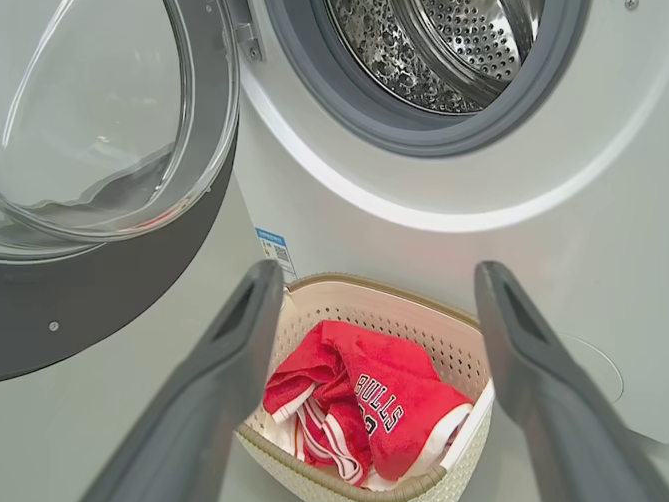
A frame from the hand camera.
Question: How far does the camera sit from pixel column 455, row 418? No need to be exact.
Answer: 45 cm.

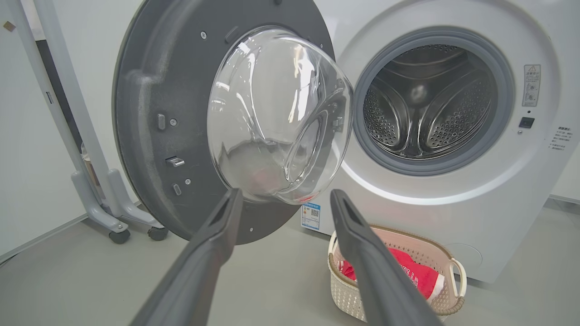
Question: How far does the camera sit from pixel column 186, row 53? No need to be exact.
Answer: 13 cm.

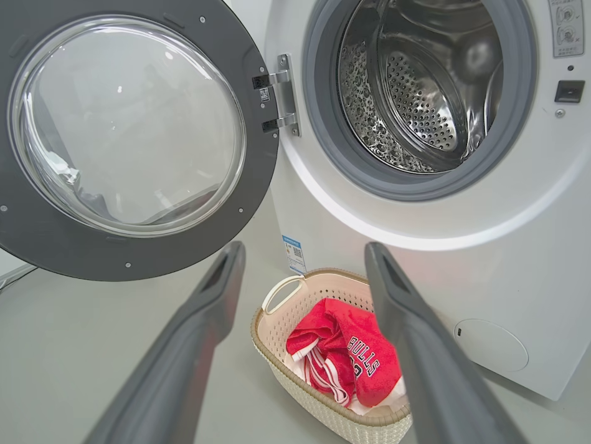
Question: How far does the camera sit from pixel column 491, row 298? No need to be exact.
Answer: 43 cm.

